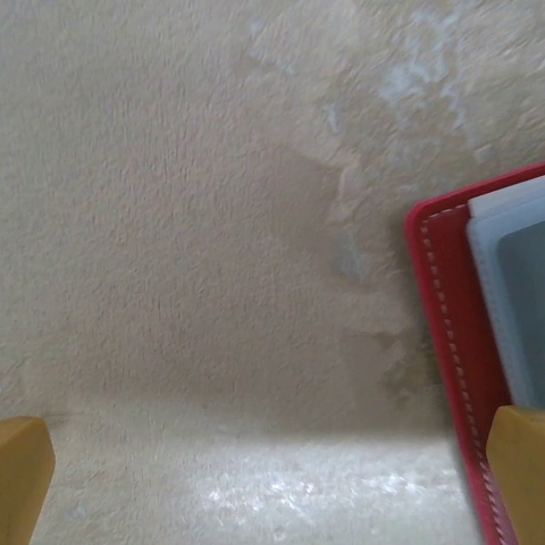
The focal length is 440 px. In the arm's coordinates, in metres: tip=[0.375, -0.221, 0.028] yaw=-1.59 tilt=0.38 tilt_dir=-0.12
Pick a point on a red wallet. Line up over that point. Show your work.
Red wallet: at (436, 226)
Going straight down, the gripper lands at: (263, 412)
Offset right in the image ≈ 0.036 m
Offset up in the image ≈ 0.043 m
Image right, in the arm's axes = (cos(yaw), sin(yaw)) = (cos(-1.59), sin(-1.59)) = (-0.019, -1.000)
Image up, in the arm's axes = (-sin(yaw), cos(yaw)) = (1.000, -0.019)
Move = offset right × image right + offset up × image up = 0.036 × (-0.019, -1.000) + 0.043 × (1.000, -0.019) = (0.042, -0.037) m
New position = tip + move = (0.375, -0.221) + (0.042, -0.037) = (0.417, -0.258) m
Length of the move = √(0.042² + (-0.037)²) = 0.056 m
Already lined up (within 0.02 m)? 0.056 ≥ 0.02, so no
